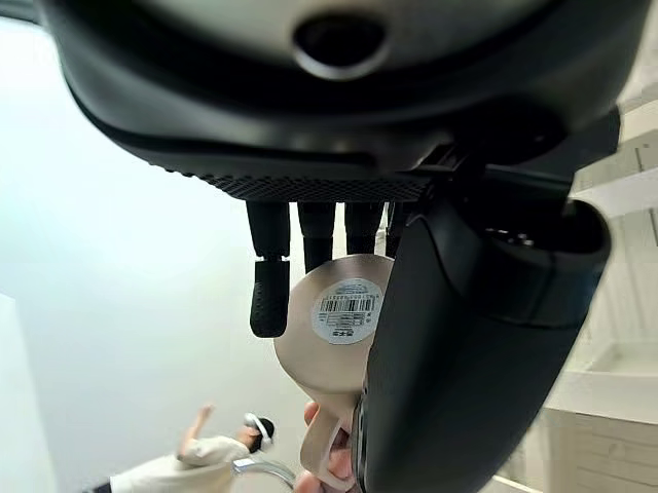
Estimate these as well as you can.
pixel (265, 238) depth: 5.6 inches
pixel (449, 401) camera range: 2.4 inches
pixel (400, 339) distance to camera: 2.6 inches
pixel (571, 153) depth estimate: 2.1 inches
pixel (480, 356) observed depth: 2.2 inches
